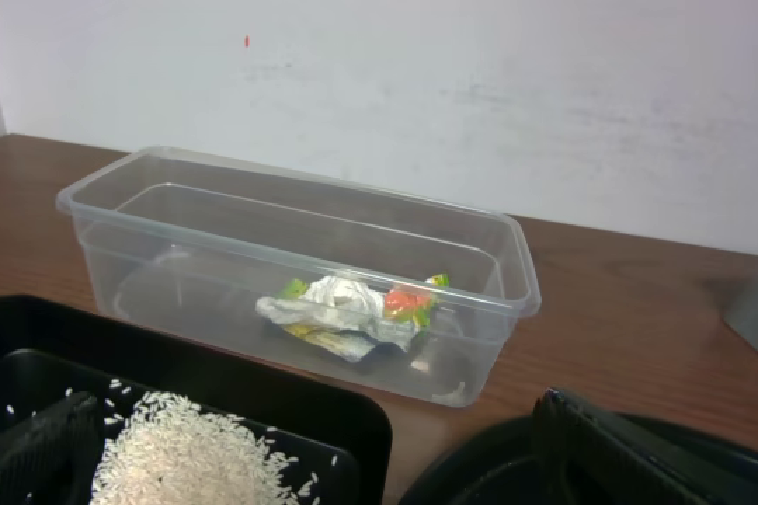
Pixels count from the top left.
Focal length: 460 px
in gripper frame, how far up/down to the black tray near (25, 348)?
5.0 in down
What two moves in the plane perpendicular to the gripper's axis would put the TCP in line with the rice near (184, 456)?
3.1 in left, 5.9 in down
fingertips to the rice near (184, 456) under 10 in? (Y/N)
Y
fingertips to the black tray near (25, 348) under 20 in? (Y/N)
Y
